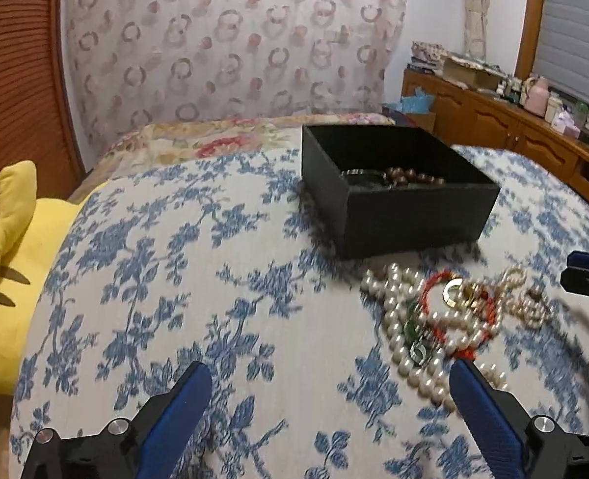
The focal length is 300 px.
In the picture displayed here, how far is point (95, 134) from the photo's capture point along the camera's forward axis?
1.73 meters

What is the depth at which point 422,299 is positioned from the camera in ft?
0.57

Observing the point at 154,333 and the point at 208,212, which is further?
the point at 208,212

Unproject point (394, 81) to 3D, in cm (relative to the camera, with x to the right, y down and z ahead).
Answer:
(72.7, -125.4, 202.7)

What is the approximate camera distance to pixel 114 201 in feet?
0.94

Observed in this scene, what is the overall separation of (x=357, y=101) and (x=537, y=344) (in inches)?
87.41

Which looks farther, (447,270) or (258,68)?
(258,68)

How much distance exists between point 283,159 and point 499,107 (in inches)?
60.30

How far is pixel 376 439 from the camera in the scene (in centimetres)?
11.3

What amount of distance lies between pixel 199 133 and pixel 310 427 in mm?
1343

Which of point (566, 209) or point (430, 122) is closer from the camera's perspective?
point (566, 209)

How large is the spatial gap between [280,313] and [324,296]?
29 millimetres

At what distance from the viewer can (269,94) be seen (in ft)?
6.33

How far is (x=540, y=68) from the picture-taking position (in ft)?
3.94

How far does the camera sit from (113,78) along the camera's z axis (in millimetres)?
1550

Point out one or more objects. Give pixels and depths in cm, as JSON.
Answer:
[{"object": "black box", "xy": [400, 199], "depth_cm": 17.8}]

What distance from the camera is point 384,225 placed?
19.0 cm

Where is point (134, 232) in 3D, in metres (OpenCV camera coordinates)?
(-0.141, -0.010, 0.241)
